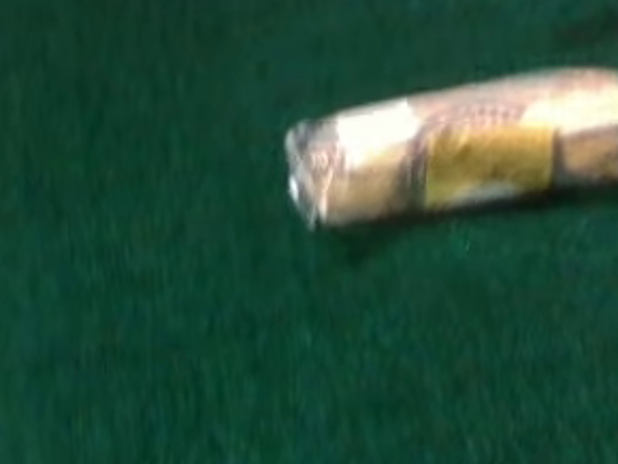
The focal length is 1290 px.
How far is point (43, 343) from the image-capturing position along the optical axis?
0.414m

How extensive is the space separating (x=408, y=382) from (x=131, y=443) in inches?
3.48

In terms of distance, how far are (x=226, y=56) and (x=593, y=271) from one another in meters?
0.167

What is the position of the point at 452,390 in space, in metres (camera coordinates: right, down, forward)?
(0.045, 0.049, 0.403)

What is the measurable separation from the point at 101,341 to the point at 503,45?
204mm

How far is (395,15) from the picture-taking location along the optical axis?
527mm

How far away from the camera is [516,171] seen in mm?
448

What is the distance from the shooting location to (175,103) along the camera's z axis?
49.0cm

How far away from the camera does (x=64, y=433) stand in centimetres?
39.1

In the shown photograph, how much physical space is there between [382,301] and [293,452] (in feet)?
0.216

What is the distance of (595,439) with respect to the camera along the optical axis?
15.44 inches

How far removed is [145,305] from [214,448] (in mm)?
61

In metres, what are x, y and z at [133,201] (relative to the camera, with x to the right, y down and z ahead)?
(-0.062, -0.011, 0.456)

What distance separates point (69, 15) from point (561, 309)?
235 millimetres

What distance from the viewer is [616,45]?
1.675 feet

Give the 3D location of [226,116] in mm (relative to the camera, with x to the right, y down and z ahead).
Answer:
(-31, -44, 486)

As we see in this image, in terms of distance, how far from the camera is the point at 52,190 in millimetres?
460

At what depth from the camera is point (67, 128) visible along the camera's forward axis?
481 millimetres
